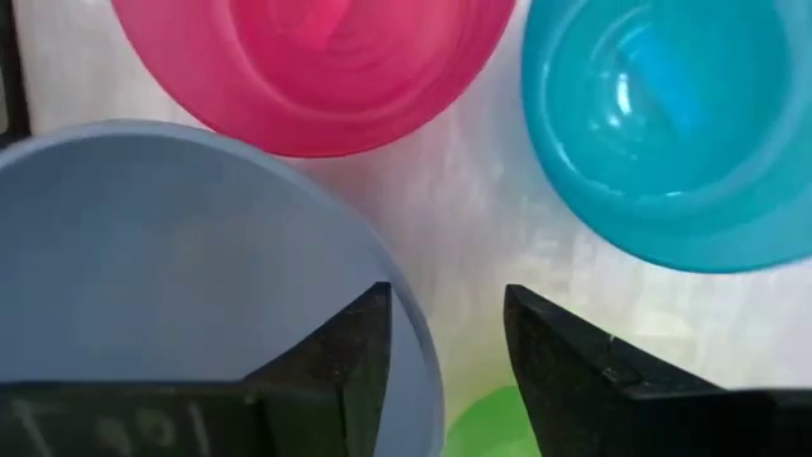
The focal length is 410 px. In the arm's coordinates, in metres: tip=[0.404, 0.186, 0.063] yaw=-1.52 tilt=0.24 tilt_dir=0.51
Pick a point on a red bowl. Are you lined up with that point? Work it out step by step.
Red bowl: pixel (314, 76)
Where the gripper would land: (452, 252)
Gap right in the picture ≈ -0.056 m
Gap up in the picture ≈ 0.070 m
Picture right, in the arm's axes = (cos(yaw), sin(yaw)) = (cos(-1.52), sin(-1.52)) = (0.051, -0.999)
Picture up, in the arm's axes = (-sin(yaw), cos(yaw)) = (0.999, 0.051)
Move = gap right * picture right + gap up * picture up = -0.056 * (0.051, -0.999) + 0.070 * (0.999, 0.051) = (0.067, 0.060) m
Goal = tip + move = (0.404, 0.186) + (0.067, 0.060) = (0.471, 0.246) m
Length of the move = sqrt(0.067^2 + 0.060^2) = 0.090 m
Lined up (within 0.02 m)? 0.090 >= 0.02, so no
